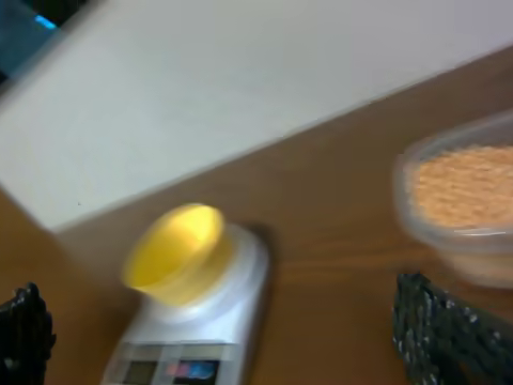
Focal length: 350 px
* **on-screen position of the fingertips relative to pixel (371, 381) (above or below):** above
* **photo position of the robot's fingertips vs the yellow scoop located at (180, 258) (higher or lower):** lower
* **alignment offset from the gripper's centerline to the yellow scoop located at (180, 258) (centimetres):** left 4, then down 18
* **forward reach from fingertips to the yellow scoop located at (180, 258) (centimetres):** 27
